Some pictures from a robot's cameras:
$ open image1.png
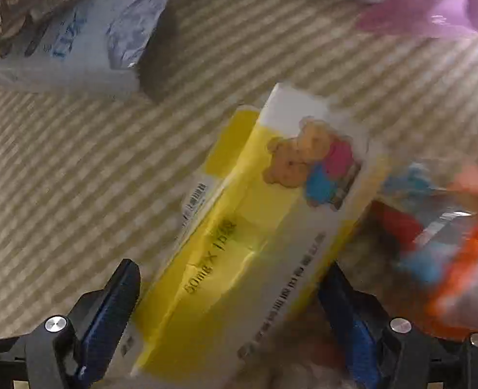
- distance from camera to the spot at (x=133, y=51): 114 mm
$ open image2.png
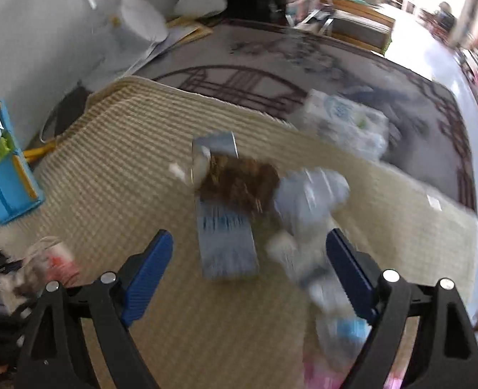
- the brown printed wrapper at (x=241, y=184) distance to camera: 170 mm
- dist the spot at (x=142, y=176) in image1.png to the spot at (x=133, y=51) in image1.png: 59 mm
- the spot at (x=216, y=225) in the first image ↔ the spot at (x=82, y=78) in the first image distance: 102 mm
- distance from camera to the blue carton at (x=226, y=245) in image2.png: 184 mm
